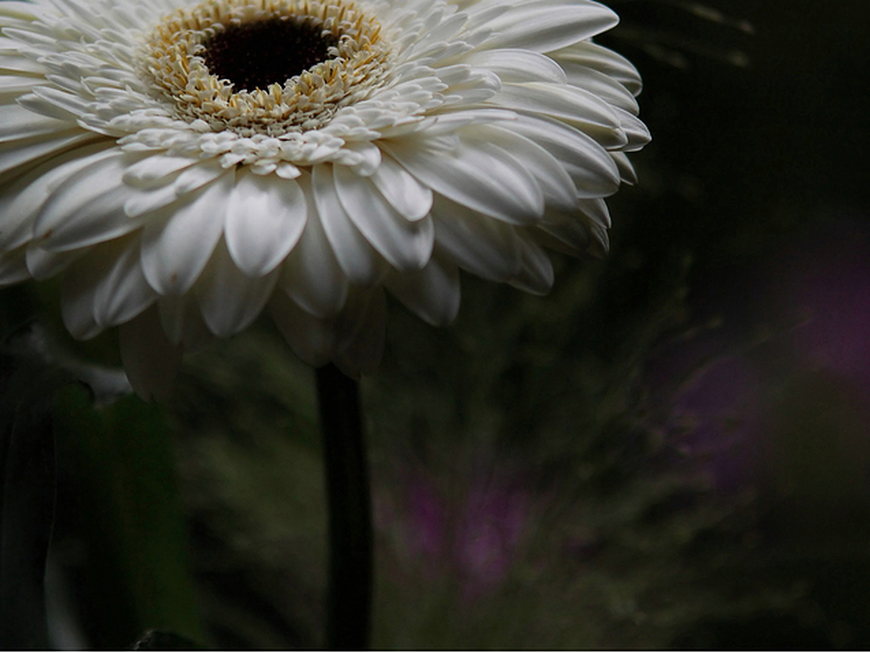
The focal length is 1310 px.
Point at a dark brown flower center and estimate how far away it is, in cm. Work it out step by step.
Pixel: (265, 51)
Edges: (202, 62), (333, 40)
Size in the image = √((333 - 202)² + (62 - 40)²) = 133 px
Physical size ≈ 2.0 cm
Depth = focal length · physical size / size in the image = 1310 · 2.0 / 133 = 19.7 cm
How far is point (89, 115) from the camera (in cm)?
17.1
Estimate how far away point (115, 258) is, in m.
0.161
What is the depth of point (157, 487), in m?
0.217
